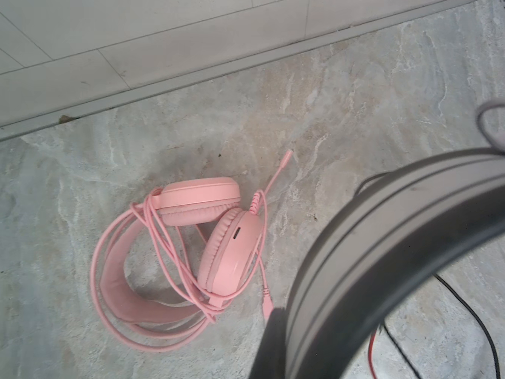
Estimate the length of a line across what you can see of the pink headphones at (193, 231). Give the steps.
Real span ≈ 15.4 cm
Edge pixels: (180, 182), (217, 314)
Span in the image = sqrt((217 - 180)^2 + (314 - 182)^2) = 137 px
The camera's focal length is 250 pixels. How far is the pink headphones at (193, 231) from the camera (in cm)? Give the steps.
Depth = focal length * real span / span in the image = 250 * 15.4 / 137 = 28.1 cm
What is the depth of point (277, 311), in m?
0.090
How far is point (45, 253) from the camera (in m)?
0.359
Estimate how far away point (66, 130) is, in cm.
40.7
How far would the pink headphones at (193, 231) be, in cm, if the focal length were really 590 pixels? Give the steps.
Depth = focal length * real span / span in the image = 590 * 15.4 / 137 = 66.3 cm
